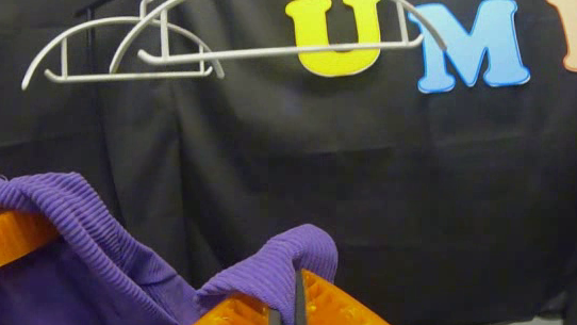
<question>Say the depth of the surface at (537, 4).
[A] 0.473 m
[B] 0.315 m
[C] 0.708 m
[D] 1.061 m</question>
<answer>C</answer>
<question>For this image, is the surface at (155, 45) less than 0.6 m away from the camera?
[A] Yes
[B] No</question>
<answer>B</answer>
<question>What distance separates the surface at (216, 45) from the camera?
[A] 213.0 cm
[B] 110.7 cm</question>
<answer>B</answer>
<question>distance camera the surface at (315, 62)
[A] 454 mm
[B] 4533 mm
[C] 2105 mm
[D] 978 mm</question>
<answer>D</answer>
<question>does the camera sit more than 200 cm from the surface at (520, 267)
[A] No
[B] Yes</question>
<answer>A</answer>
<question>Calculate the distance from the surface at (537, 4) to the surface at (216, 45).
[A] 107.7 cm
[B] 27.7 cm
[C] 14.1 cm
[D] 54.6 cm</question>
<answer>A</answer>
